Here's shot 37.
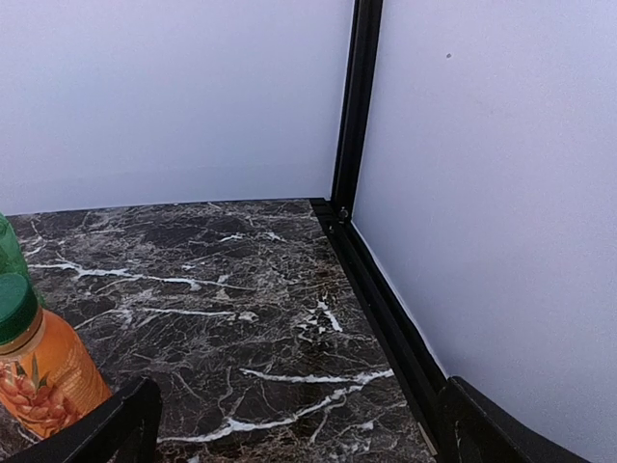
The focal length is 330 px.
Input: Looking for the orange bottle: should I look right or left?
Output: left
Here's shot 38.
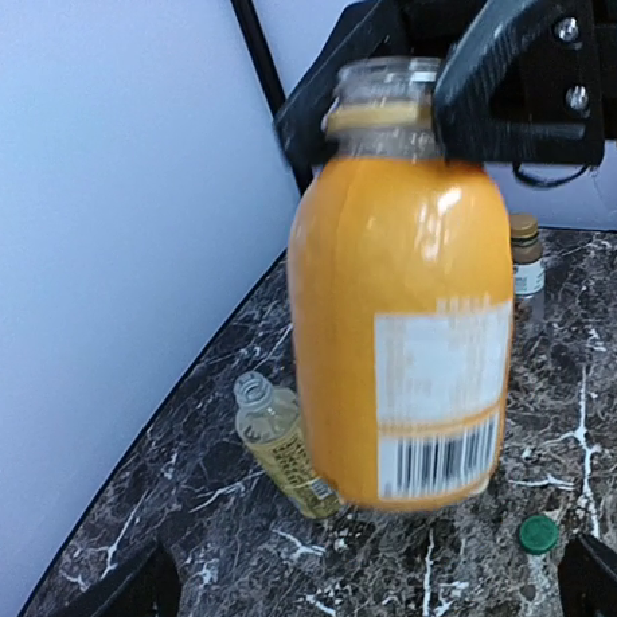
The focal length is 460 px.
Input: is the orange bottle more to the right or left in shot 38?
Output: right
